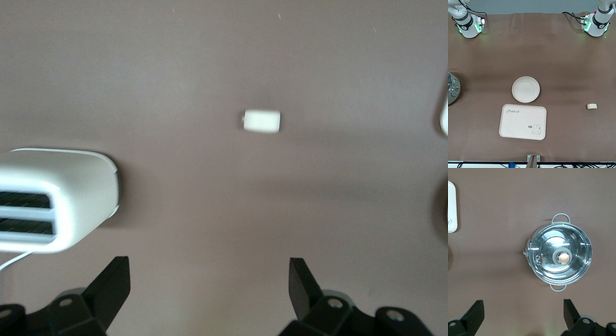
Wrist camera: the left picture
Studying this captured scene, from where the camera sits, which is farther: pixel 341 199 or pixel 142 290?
pixel 142 290

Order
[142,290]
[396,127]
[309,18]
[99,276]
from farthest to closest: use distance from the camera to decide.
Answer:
[142,290] → [396,127] → [309,18] → [99,276]

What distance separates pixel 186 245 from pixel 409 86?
51.7cm

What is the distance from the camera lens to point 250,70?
0.481m

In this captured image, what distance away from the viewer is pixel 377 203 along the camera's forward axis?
528 millimetres

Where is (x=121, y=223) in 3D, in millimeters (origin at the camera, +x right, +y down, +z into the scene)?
(-216, 109, 558)

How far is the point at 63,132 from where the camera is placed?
518mm

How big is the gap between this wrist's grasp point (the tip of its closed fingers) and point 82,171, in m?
0.352

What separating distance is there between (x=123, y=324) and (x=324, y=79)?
67.2cm

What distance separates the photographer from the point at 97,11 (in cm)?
46.7

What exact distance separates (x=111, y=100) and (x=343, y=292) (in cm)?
61.3

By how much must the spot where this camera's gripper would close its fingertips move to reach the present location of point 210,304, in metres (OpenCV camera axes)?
(-0.025, 0.232, 0.430)

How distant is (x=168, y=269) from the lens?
0.578m

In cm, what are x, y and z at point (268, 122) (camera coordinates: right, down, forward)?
(7.1, -8.3, 46.5)

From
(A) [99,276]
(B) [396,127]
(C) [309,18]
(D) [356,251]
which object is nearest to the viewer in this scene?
(A) [99,276]

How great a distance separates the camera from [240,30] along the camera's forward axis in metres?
0.467

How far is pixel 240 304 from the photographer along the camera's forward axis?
59.2 cm

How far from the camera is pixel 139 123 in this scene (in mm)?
509

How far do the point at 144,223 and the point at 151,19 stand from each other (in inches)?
15.06

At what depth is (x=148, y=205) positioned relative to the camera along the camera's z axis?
21.51 inches

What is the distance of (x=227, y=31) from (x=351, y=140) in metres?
0.297

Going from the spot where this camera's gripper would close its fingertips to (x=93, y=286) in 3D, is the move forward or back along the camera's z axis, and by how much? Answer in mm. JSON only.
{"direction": "back", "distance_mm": 47}

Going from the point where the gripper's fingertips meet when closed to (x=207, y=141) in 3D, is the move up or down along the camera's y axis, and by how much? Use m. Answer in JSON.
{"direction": "up", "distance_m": 0.117}

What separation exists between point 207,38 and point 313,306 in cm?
46.7

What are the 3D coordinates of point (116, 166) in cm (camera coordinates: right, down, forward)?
(-21.4, -0.9, 52.9)

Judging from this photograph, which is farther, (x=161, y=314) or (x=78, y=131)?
(x=161, y=314)

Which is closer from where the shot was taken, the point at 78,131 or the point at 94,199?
the point at 94,199
